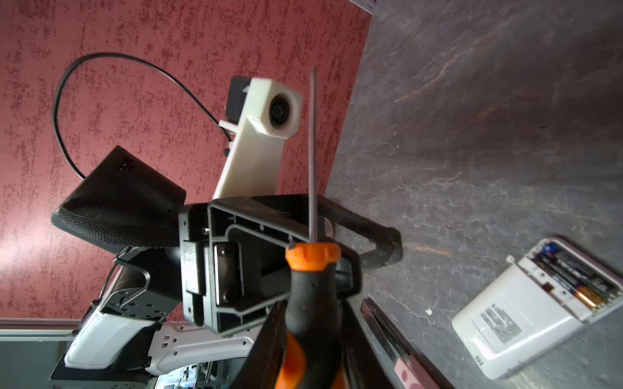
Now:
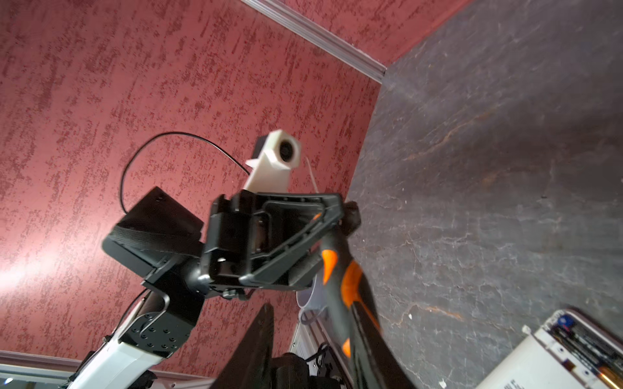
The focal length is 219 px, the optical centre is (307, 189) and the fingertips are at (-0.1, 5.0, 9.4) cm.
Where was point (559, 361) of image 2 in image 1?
[539, 284]
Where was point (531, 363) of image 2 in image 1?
[512, 288]
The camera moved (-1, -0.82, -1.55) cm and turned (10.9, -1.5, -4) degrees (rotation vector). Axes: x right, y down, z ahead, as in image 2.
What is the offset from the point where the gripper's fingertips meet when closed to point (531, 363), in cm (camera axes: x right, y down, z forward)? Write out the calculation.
Same point in image 1: (512, 288)
Lens distortion: small
With the camera's turn undone = (512, 288) rotated by (-10.9, 1.5, 4) degrees = (540, 365)
Disparity in x = 540 − 531 = 9 px, too small to triangulate
Depth ≈ 18.9 cm
Right of the camera ≈ 19.4 cm
Down from the camera ≈ 14.2 cm
Offset = (right, down, depth) − fingertips = (19.4, 14.2, 18.9) − (-0.1, 5.0, 9.4) = (19.5, 9.2, 9.5) cm
Is that point where the fingertips would close? no
